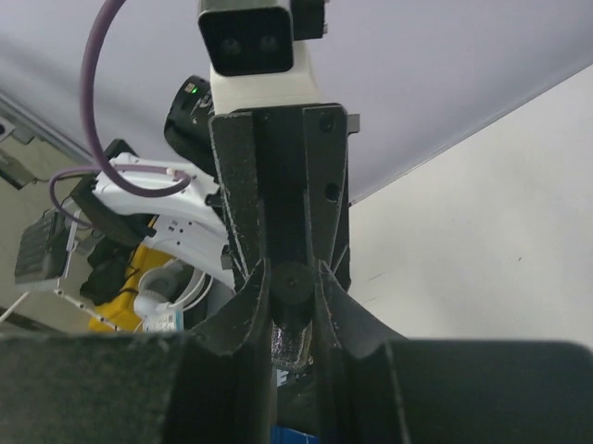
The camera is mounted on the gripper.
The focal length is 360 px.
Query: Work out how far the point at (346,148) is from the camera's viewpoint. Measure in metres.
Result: 0.177 m
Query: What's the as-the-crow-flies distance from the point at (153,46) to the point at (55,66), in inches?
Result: 7.3 in
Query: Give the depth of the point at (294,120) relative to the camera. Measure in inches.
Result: 7.2 in
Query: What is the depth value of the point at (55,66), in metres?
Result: 0.645 m
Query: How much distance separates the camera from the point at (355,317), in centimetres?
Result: 8.8 cm
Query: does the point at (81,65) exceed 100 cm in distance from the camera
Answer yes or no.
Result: No
